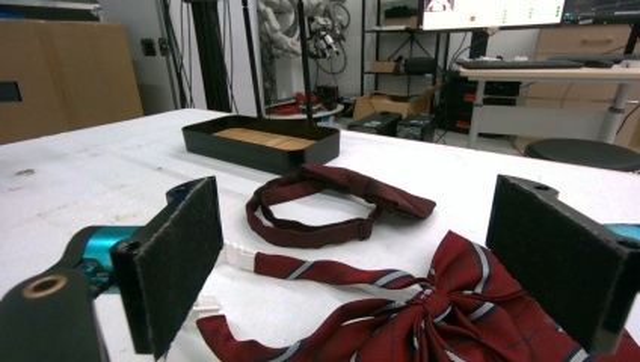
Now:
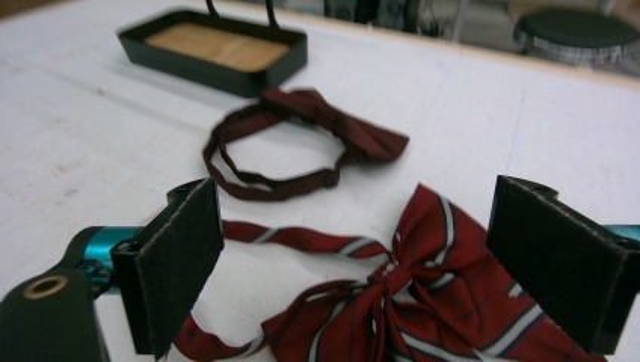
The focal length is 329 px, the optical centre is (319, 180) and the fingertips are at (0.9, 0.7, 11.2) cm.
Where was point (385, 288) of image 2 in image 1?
[424, 310]
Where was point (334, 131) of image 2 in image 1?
[365, 195]
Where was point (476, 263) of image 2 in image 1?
[517, 298]
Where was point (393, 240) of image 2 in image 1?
[428, 274]
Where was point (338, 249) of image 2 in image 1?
[372, 281]
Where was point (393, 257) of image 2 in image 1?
[429, 285]
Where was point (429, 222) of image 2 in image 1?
[463, 260]
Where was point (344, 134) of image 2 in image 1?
[375, 193]
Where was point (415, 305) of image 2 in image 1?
[458, 330]
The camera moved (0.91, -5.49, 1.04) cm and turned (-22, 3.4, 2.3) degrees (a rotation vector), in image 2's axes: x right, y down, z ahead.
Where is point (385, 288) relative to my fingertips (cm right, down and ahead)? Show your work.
Same point in image 1: (424, 310)
Lens distortion: small
Corrected for the turn = (424, 310) rotated by (22, -3.4, -2.3) degrees = (399, 173)
Shift in y = 173 - 288 = -115 px
Pixels from centre = 173 - 180 = -7 px
Depth = (focal length · move down - pixels from centre · move ahead) / shift = (329 · (-5.49) - (-7) · 1.04) / (-115) = (-1806.21 - (-7.28)) / (-115) = -1798.93 / (-115) = 15.6 cm
Right of the camera = (x - centre x) · depth / focal length = (385 - 319) · 15.6 / 329 = 3.1 cm
Down from the camera = (y - centre y) · depth / focal length = (288 - 180) · 15.6 / 329 = 5.1 cm
Offset = (right, down, depth) - fingertips = (3.1, 5.1, 15.6) - (0.9, 0.7, 11.2) = (2.2, 4.4, 4.4) cm
Would closing now pinch that exact spot? no
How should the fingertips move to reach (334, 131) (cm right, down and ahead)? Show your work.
Same point in image 1: (365, 195)
Lens distortion: small
Corrected for the turn = (365, 195) rotated by (22, -3.4, -2.3) degrees = (345, 63)
Shift in y = 63 - 131 = -68 px
Pixels from centre = 63 - 180 = -117 px
Depth = (focal length · move down - pixels from centre · move ahead) / shift = (329 · (-5.49) - (-117) · 1.04) / (-68) = (-1806.21 - (-121.68)) / (-68) = -1684.53 / (-68) = 24.8 cm
Right of the camera = (x - centre x) · depth / focal length = (334 - 319) · 24.8 / 329 = 1.1 cm
Down from the camera = (y - centre y) · depth / focal length = (131 - 180) · 24.8 / 329 = -3.7 cm
Offset = (right, down, depth) - fingertips = (1.1, -3.7, 24.8) - (0.9, 0.7, 11.2) = (0.2, -4.4, 13.6) cm
Would closing now pinch that exact spot? no
